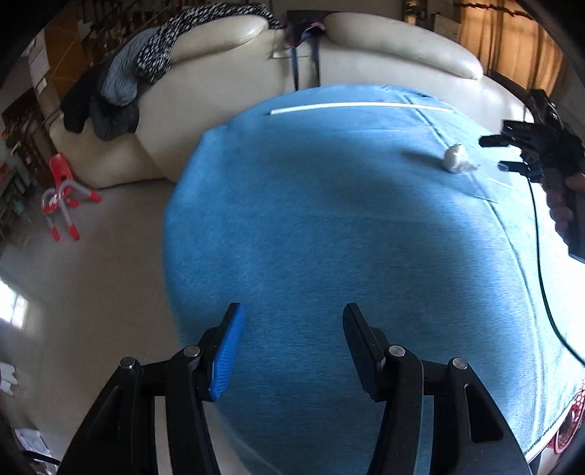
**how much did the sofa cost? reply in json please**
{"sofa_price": null, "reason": "can't tell the price from a photo"}

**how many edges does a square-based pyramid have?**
a square-based pyramid has eight edges.

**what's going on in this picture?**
a black gripper is held over a table with a blue covering in a living room, with another black robotic or gripper device reaching in from the right and a pale sofa behind.

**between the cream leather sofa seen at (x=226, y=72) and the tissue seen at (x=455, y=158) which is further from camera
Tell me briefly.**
Farther: the cream leather sofa

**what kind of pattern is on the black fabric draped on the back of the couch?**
it has small white spots scattered over it.

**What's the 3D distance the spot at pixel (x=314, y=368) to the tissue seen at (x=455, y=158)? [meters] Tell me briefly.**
About 0.323 meters apart.

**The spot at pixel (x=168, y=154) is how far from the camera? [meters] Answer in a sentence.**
The camera is 0.839 meters from the spot at pixel (x=168, y=154).

